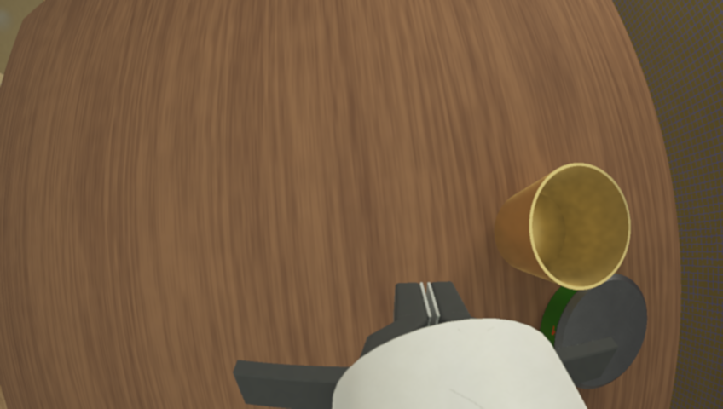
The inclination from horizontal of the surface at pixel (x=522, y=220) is 87°.
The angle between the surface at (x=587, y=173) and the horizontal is 87°.
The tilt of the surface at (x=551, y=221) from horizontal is 0°.
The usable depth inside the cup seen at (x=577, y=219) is 7.4 cm.
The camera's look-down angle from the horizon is 81°.
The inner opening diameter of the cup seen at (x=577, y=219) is 6.3 cm.
